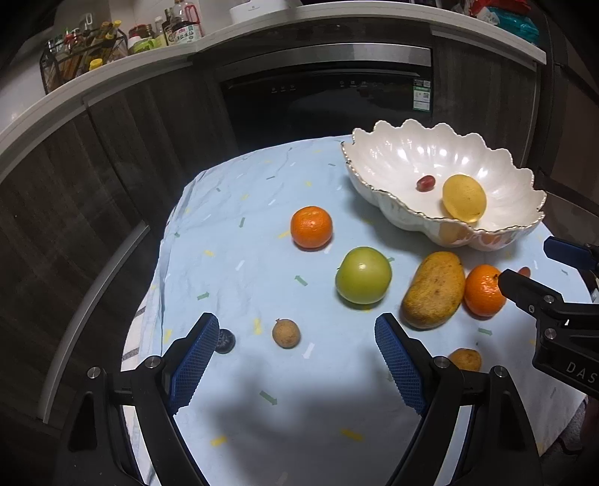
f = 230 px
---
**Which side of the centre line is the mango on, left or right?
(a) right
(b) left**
a

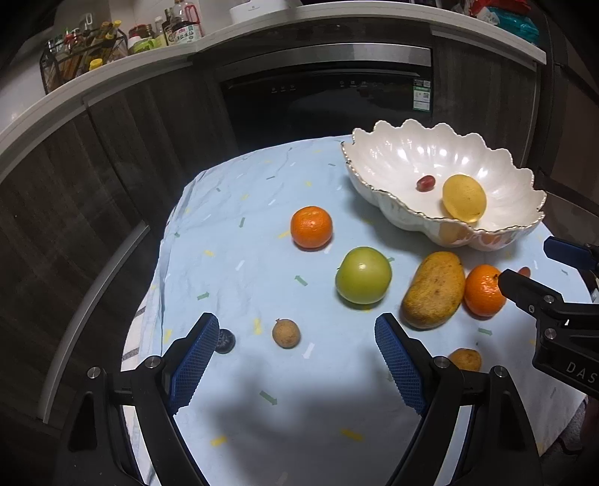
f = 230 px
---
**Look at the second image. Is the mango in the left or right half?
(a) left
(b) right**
b

